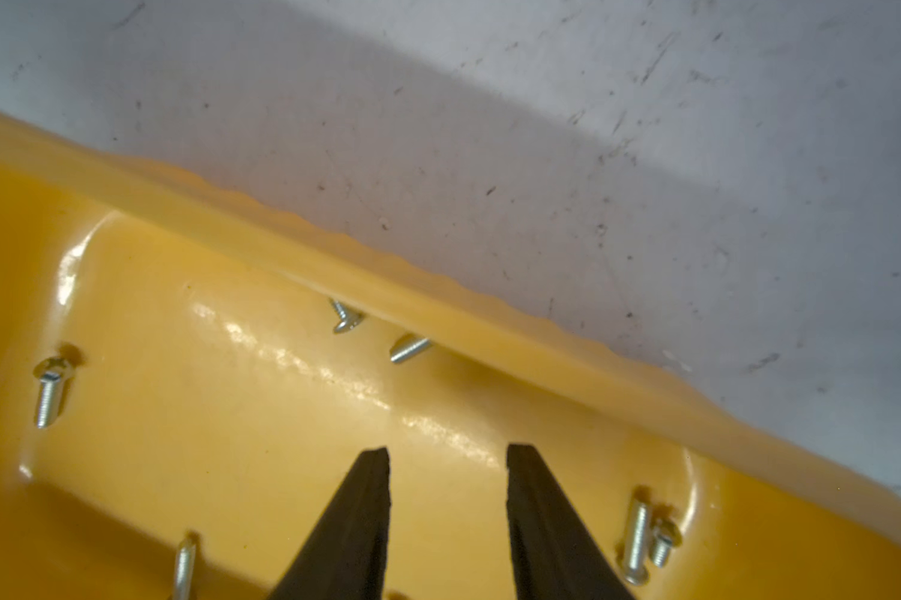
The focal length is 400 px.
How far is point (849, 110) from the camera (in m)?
0.11
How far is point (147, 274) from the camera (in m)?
0.13
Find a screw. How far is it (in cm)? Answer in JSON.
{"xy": [340, 326], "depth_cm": 12.9}
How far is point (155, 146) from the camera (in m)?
0.13
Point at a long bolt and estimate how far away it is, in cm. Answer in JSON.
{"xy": [52, 371], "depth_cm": 13.2}
